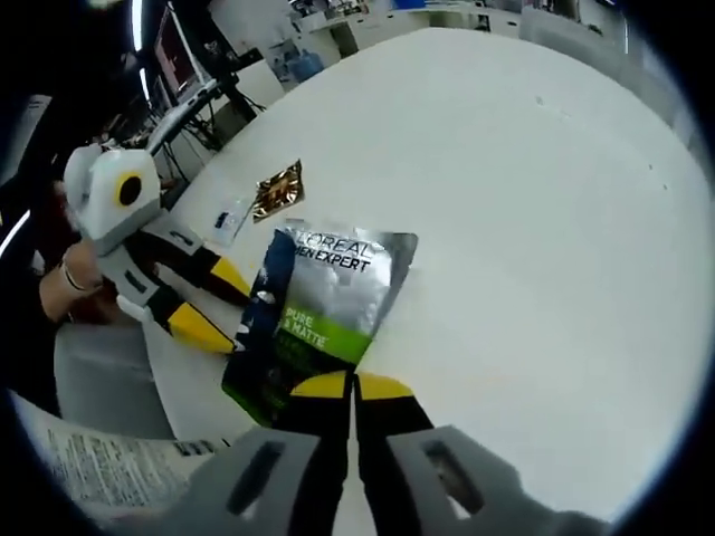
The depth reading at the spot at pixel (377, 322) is 129mm.
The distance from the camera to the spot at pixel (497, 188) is 149mm.
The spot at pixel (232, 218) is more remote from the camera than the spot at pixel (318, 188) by 34mm.
